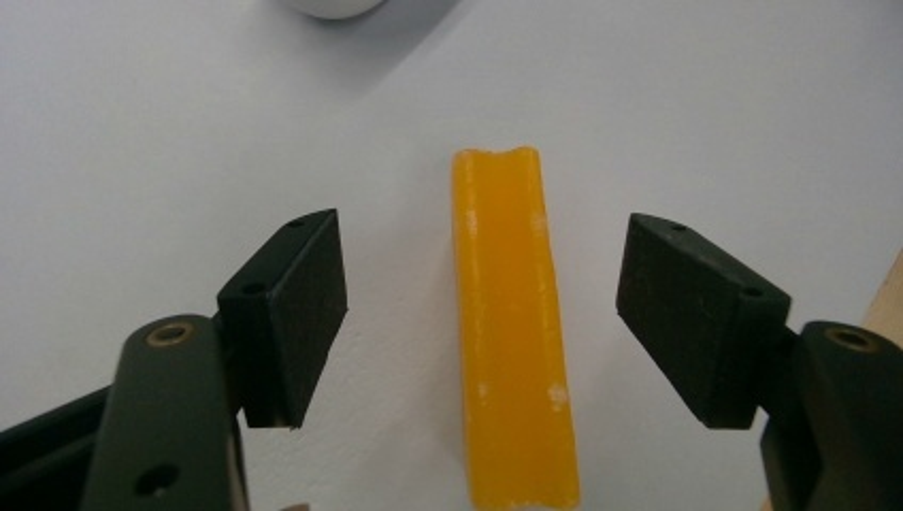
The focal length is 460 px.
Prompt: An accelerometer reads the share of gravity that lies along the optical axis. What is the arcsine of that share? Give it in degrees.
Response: roughly 71°

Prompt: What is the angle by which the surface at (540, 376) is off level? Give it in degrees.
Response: roughly 2°

